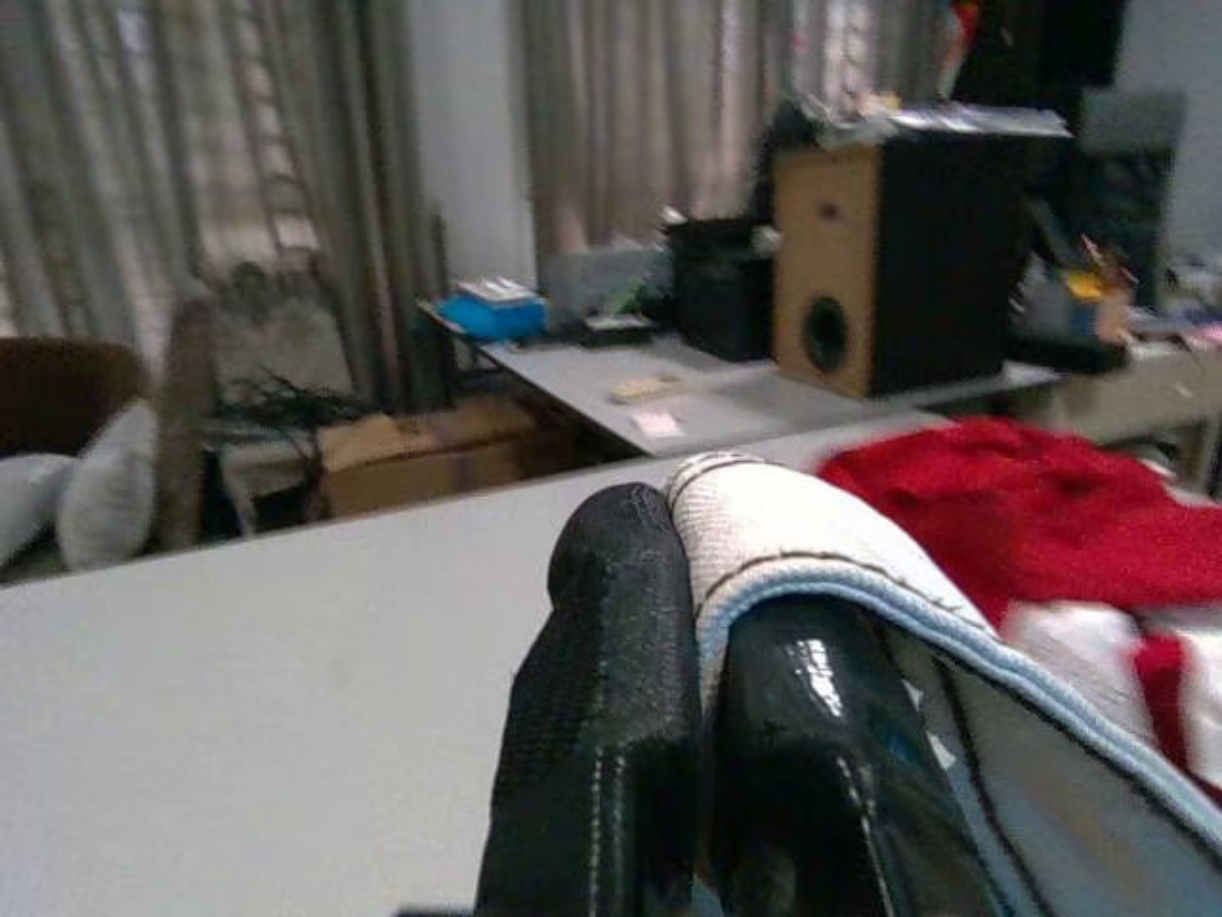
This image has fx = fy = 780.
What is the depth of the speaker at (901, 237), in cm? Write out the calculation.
True size ≈ 29.0 cm
Edges: (901, 140), (901, 390)
Apparent size = 390 - 140 = 250 px
Distance from the camera = focal length * true size / apparent size = 780 * 29.0 / 250 = 90.5 cm
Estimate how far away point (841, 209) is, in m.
0.959
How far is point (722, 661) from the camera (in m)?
0.064
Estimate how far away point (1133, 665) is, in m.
0.358
